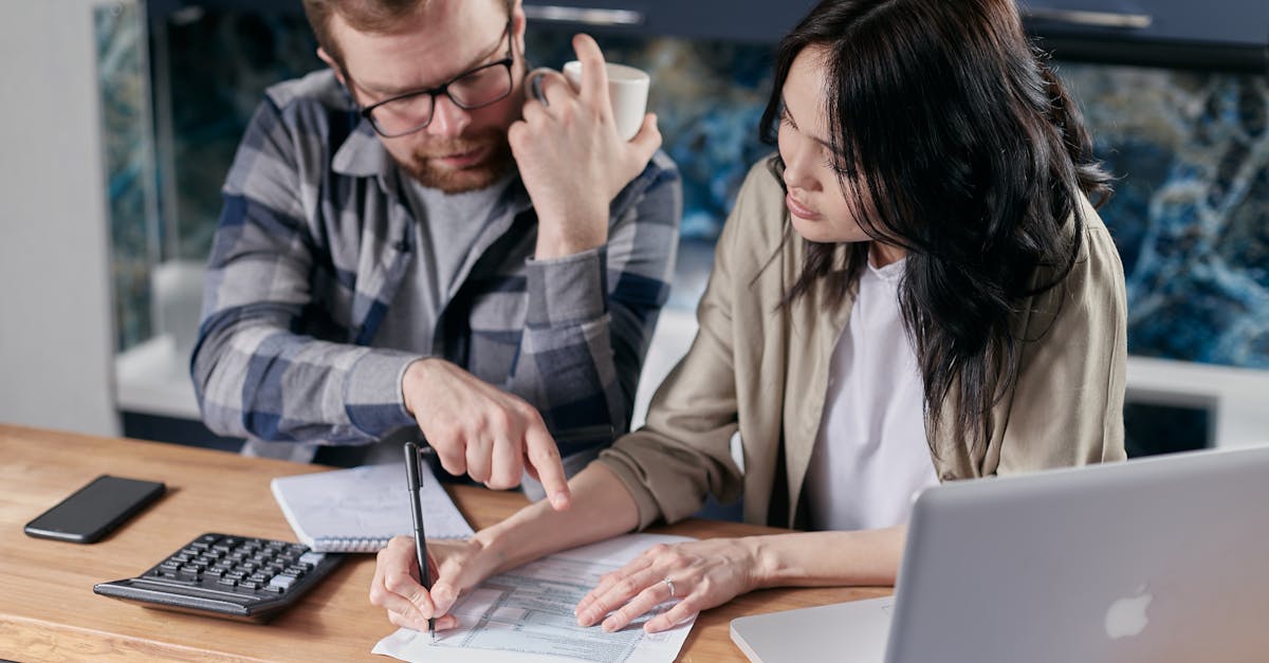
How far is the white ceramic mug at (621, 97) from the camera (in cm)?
152.5
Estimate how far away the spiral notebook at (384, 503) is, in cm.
130.9
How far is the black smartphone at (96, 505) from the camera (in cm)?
128.0
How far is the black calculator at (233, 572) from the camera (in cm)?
111.6
